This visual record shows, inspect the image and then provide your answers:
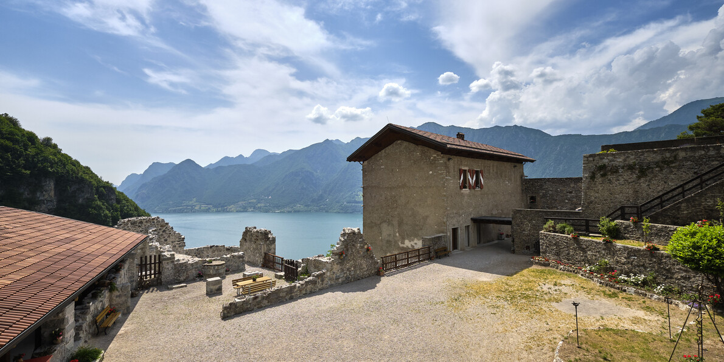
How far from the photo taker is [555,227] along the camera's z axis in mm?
17000

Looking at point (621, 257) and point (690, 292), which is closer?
point (690, 292)

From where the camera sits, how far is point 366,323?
9.30 meters

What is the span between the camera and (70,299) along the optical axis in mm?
5754

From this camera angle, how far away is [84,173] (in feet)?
219

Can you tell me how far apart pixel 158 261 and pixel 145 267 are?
585 millimetres

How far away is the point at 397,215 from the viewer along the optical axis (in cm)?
2194

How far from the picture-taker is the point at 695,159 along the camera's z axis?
1495 centimetres

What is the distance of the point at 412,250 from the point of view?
16.9m

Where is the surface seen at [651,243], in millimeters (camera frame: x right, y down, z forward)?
(12291, 2657, 12609)

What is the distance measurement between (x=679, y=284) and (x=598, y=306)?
3.26m

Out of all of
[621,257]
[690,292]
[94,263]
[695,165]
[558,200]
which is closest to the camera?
[94,263]

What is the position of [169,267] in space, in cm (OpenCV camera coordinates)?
(-892, 400, 1378)

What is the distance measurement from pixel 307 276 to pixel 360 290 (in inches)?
95.3

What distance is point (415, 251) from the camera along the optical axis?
693 inches

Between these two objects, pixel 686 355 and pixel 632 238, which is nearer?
pixel 686 355

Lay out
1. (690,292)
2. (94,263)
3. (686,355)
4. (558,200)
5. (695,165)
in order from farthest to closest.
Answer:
(558,200)
(695,165)
(690,292)
(94,263)
(686,355)

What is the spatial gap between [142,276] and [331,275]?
8366mm

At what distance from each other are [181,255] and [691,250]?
21.0 meters

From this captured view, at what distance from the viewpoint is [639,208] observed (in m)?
14.1

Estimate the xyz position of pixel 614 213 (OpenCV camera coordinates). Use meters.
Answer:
(14.49, 1.88, 17.05)

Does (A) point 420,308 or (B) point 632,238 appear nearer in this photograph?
(A) point 420,308

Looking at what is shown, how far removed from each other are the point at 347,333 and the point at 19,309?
22.4 feet
